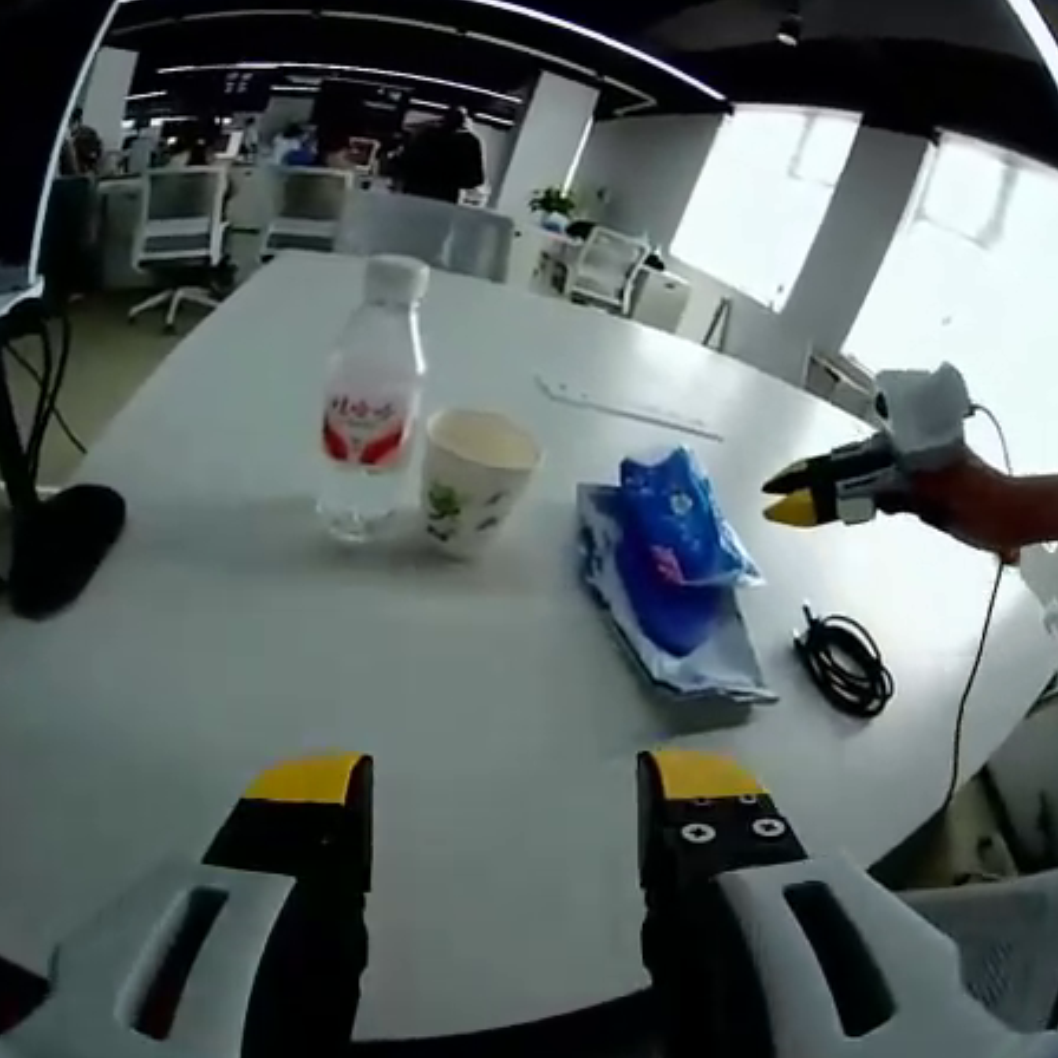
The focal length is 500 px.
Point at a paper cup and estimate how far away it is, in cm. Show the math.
Location: (461, 520)
Endpoints: (428, 541), (497, 417)
Span in the image = sqrt((497 - 428)^2 + (541 - 417)^2) = 142 px
Physical span: about 9.3 cm
Distance = focal length * physical span / span in the image = 500 * 9.3 / 142 = 32.7 cm
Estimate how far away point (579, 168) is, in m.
5.000
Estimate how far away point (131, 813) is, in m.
0.146
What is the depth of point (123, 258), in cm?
202.2
